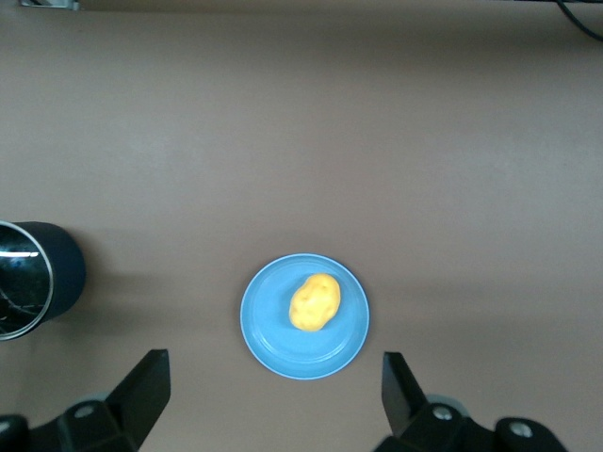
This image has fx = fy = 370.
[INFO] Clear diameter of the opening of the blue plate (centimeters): 18.0
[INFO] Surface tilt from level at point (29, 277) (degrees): 6
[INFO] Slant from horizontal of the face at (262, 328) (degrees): 10
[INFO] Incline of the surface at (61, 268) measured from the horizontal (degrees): 85
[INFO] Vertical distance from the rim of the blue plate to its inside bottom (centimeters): 1.5
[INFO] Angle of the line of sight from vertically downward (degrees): 4
